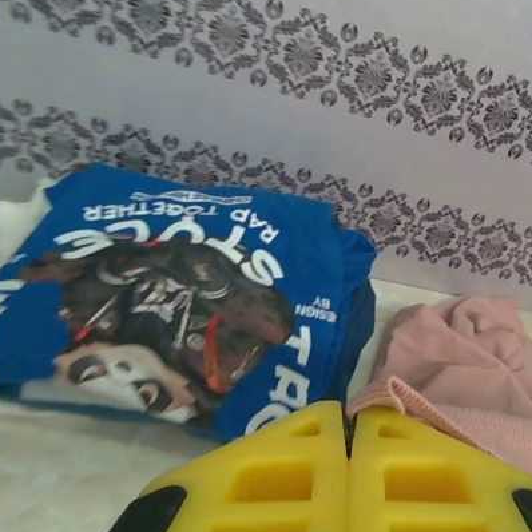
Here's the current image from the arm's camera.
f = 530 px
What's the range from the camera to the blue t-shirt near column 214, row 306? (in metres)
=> About 0.349 m
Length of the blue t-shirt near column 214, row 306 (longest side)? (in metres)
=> About 0.265 m
